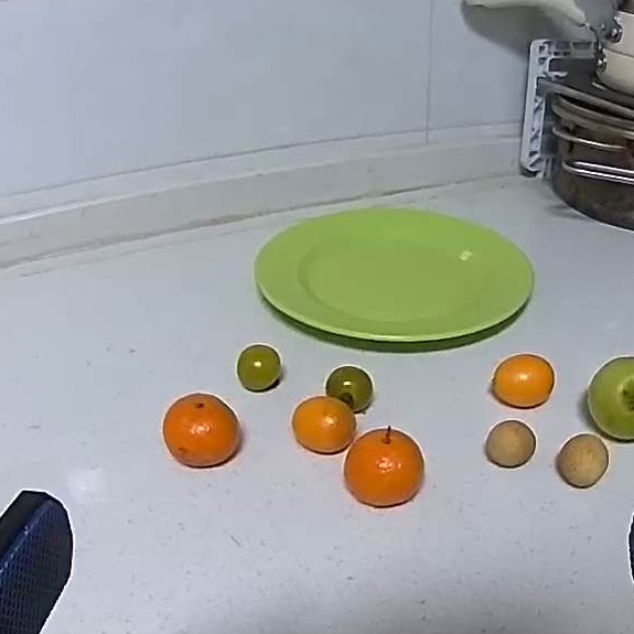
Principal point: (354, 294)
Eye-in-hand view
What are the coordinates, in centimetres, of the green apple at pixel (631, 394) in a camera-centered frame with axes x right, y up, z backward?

[16.3, -5.3, -36.7]

